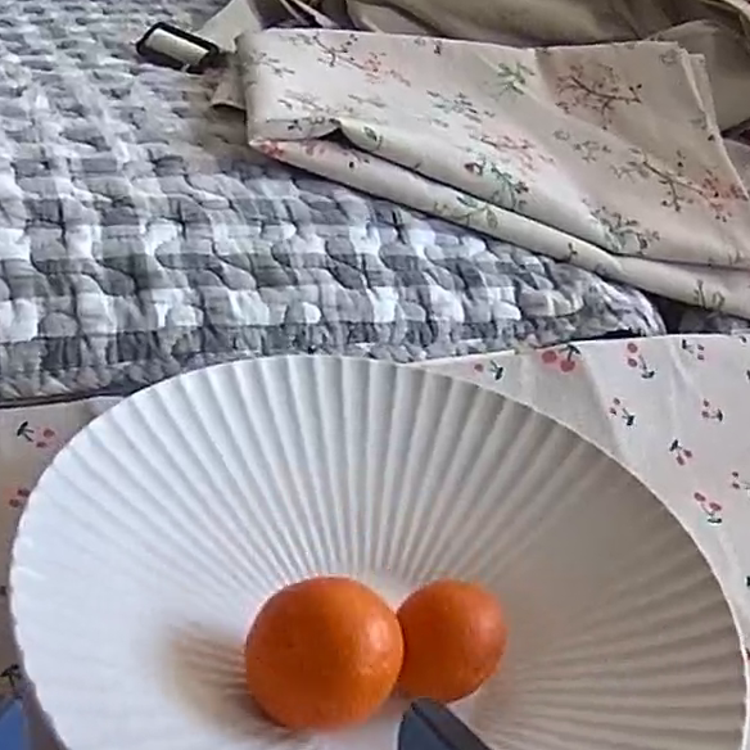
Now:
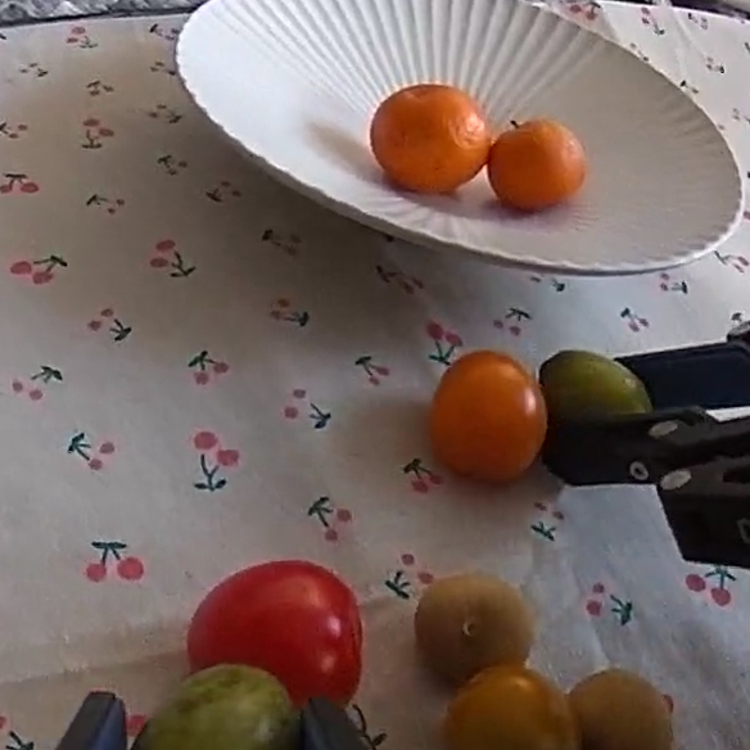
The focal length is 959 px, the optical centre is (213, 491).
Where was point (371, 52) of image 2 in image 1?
[286, 486]
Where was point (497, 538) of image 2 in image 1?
out of view
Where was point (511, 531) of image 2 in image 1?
out of view
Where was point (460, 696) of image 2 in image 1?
out of view
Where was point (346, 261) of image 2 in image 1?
out of view
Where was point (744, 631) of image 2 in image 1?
out of view
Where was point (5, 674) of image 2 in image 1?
out of view
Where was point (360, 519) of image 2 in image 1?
out of view
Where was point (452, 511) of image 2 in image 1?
out of view
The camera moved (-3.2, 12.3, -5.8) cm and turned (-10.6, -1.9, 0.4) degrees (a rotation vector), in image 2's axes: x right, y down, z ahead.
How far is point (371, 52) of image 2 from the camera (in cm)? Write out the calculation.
In image 1: (286, 486)
Lens distortion: too large to triangulate
Estimated depth ~ 36.8 cm
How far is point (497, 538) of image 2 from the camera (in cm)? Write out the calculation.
In image 1: out of view, so can't triangulate
Estimated depth ~ 24.4 cm
